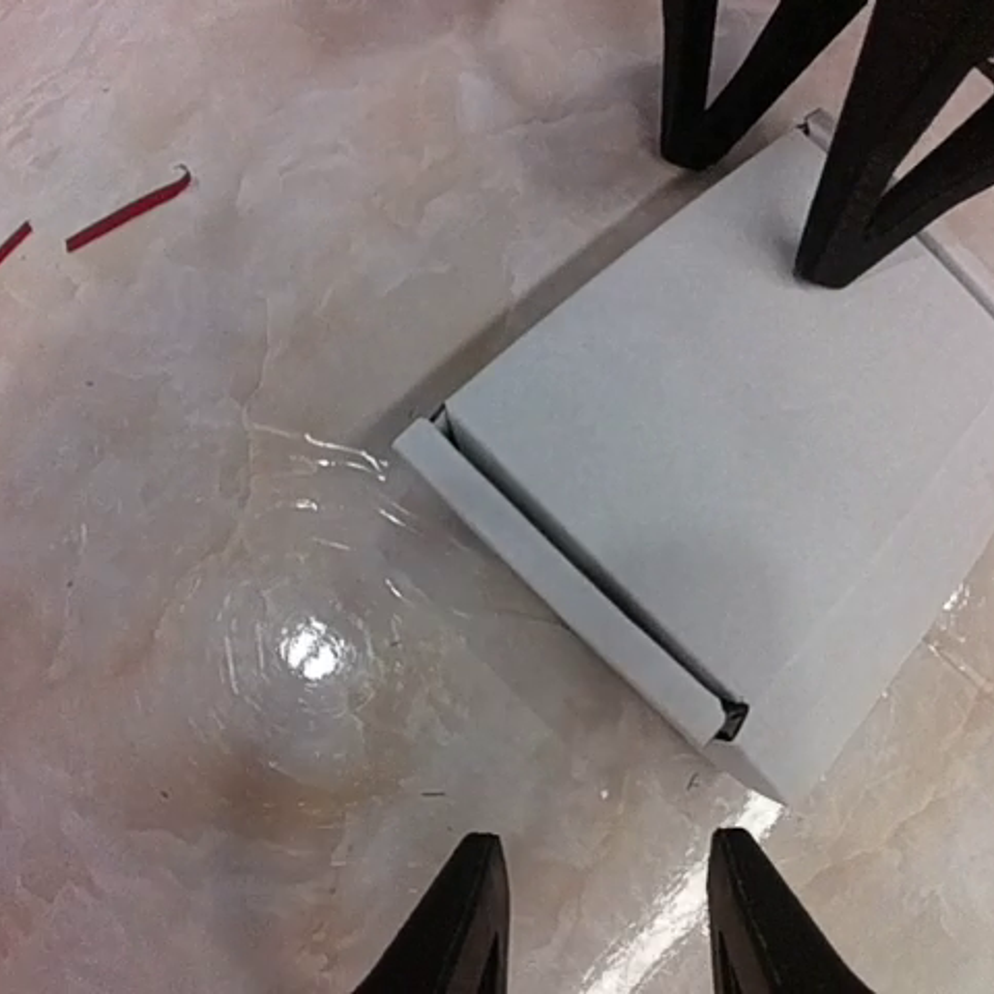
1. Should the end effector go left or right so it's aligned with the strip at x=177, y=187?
Pretty sure it's left.
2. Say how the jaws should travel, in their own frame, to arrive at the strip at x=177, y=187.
It's 113mm to the left, 91mm up and 120mm forward.
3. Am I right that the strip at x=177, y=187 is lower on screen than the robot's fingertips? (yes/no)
No.
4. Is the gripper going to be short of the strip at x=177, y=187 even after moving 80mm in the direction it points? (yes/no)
yes
